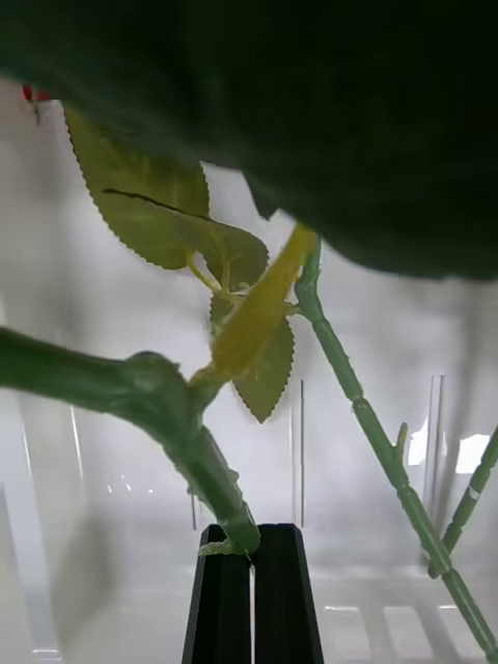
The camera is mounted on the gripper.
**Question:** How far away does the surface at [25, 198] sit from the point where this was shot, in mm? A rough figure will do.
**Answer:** Around 151 millimetres.

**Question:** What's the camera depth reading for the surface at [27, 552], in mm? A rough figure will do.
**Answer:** Around 160 millimetres.

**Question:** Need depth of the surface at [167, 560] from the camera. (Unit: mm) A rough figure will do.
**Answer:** Around 199 millimetres.

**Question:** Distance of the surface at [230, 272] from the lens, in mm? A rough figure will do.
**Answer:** Around 164 millimetres.

